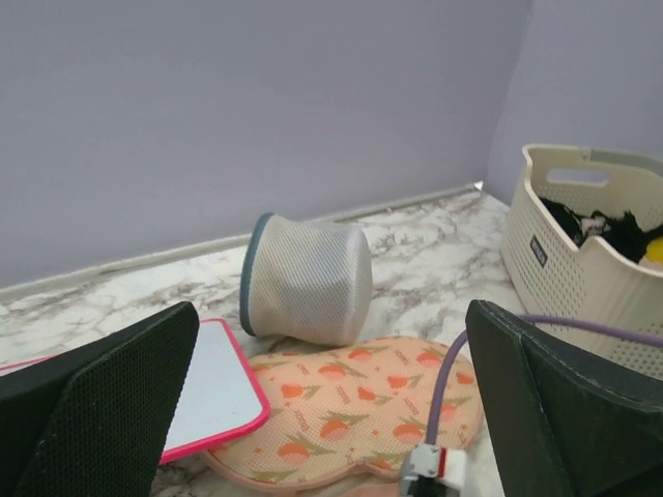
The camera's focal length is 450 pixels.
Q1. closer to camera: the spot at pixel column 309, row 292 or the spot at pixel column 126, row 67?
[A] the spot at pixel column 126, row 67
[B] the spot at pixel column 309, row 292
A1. B

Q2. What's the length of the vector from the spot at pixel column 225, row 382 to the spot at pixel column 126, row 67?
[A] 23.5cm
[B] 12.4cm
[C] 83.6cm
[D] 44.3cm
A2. D

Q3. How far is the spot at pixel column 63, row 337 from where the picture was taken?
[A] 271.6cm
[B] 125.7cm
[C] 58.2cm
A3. C

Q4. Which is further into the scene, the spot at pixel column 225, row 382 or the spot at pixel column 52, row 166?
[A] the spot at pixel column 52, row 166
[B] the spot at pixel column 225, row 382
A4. A

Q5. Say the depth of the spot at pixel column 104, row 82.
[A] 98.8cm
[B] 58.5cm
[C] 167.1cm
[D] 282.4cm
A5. B

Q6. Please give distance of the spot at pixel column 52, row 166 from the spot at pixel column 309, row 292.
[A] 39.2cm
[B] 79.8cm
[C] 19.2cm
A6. A

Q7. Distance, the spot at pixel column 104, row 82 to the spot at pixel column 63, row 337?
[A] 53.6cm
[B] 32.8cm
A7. B

